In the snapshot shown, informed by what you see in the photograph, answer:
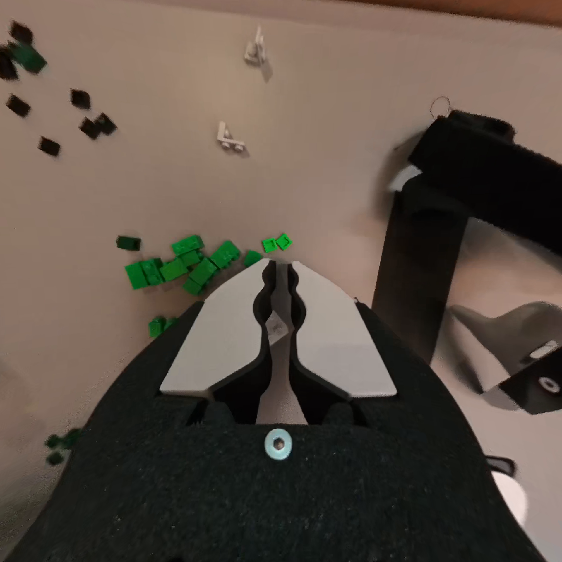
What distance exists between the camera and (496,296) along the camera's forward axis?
6.09 inches

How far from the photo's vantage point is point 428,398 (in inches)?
2.43

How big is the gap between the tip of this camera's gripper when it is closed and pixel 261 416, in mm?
111

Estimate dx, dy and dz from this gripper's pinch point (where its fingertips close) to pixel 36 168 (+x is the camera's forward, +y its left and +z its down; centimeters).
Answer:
(0.3, 15.2, -6.0)

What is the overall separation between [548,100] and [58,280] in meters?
0.322

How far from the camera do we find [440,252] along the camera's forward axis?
15.1cm

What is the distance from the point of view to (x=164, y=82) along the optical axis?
139mm

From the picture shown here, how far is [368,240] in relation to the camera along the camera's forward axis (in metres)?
0.151

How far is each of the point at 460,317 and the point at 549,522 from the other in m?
0.188

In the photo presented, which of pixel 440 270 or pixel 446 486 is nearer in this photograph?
pixel 446 486

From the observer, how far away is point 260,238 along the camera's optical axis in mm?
151

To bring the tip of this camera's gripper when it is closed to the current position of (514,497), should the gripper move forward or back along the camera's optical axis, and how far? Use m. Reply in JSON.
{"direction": "forward", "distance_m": 0.027}

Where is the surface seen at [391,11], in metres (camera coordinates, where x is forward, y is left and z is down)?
(0.132, -0.062, -0.151)

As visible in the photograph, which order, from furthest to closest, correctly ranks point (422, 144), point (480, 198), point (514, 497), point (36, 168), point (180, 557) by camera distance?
point (514, 497) > point (36, 168) > point (422, 144) > point (480, 198) > point (180, 557)

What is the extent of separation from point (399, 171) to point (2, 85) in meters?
0.243

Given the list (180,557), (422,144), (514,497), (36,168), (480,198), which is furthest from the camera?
(514,497)

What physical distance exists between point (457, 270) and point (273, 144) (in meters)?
0.141

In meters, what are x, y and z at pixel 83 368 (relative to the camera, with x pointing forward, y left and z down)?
(0.164, 0.137, 0.061)

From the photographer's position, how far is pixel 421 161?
120 mm

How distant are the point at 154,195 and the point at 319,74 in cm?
12.2

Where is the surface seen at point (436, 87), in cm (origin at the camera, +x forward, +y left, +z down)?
(13.8, -9.1, -11.3)

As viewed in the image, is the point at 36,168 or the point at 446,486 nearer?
the point at 446,486

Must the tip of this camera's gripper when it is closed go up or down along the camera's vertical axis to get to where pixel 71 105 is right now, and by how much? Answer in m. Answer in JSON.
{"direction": "up", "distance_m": 0.095}

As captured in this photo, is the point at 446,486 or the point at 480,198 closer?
the point at 446,486

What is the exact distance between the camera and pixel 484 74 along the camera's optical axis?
13.6 cm

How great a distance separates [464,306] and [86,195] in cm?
25.3

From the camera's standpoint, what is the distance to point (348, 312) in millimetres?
90
